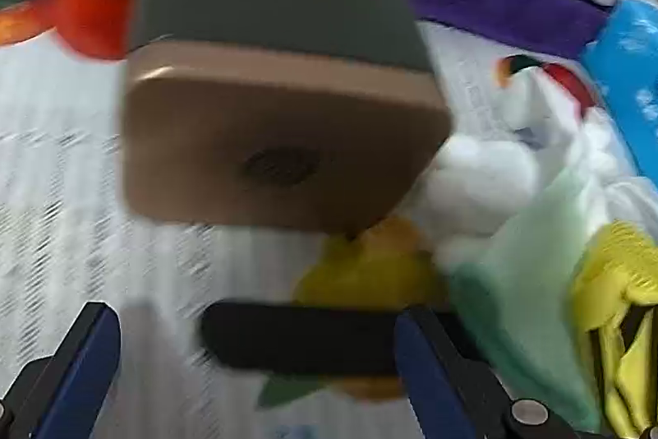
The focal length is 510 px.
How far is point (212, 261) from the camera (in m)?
0.143
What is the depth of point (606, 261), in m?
0.125
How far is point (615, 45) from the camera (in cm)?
22.2
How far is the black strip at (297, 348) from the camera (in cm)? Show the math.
Real size ≈ 1.9 cm
Endpoints: (296, 375), (300, 306)
Size in pixels = √((300 - 296)² + (375 - 306)²) = 69 px
Distance = focal length · real size / size in pixels = 510 · 1.9 / 69 = 14.0 cm
